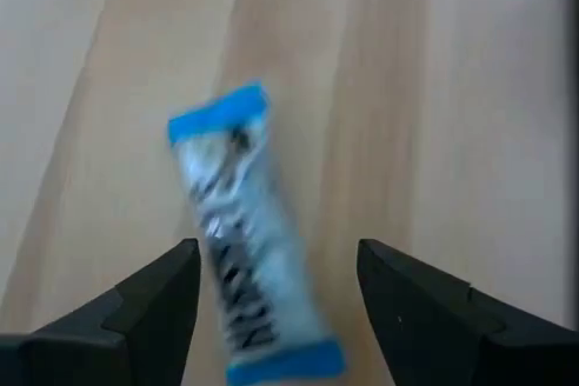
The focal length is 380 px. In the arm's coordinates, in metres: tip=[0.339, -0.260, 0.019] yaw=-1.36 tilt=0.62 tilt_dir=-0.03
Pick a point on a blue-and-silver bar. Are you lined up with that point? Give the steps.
Blue-and-silver bar: pixel (248, 238)
Where the gripper would land if lowered straight down: (277, 256)
Gap right in the picture ~ -0.009 m
Gap up in the picture ~ 0.005 m
Picture right, in the arm's axes = (cos(yaw), sin(yaw)) = (cos(-1.36), sin(-1.36)) = (0.209, -0.978)
Picture up, in the arm's axes = (-sin(yaw), cos(yaw)) = (0.978, 0.209)
Move = gap right * picture right + gap up * picture up = -0.009 * (0.209, -0.978) + 0.005 * (0.978, 0.209) = (0.003, 0.010) m
Goal = tip + move = (0.339, -0.260) + (0.003, 0.010) = (0.342, -0.250) m
Distance to move = sqrt(0.003**2 + 0.010**2) = 0.010 m
Lined up (within 0.02 m)? 0.010 < 0.02, so yes
